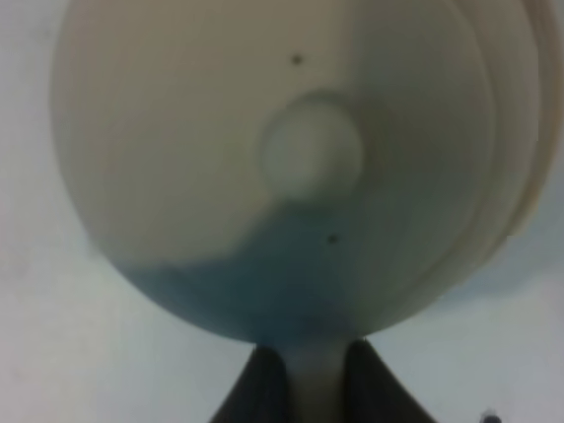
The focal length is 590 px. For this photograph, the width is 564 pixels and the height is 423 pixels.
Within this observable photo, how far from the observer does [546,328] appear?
16.5cm

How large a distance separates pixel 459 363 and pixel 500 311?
0.060ft

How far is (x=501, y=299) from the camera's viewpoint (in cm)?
16.3

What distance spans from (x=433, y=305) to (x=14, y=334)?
0.366 feet

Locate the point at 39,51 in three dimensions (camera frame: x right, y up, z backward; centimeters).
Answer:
(-5.8, 3.8, -14.4)

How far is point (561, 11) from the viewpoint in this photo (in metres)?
0.149

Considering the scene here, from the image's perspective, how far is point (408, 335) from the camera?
0.163 m

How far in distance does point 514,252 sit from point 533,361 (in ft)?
0.105

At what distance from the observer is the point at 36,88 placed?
5.73 inches

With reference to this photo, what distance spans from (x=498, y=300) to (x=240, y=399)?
0.096 meters

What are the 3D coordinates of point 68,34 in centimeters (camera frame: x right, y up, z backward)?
(-5.0, 4.2, -14.2)

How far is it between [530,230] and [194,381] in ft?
0.325

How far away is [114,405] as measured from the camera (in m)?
0.161

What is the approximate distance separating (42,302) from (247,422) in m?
0.090

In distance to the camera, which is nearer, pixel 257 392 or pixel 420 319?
pixel 257 392

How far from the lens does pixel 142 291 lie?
0.155 meters

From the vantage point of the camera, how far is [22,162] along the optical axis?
148 mm

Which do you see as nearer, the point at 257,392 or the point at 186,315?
the point at 257,392

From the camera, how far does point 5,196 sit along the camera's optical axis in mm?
150

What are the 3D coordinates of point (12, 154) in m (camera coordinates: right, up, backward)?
(-0.066, 0.014, -0.148)
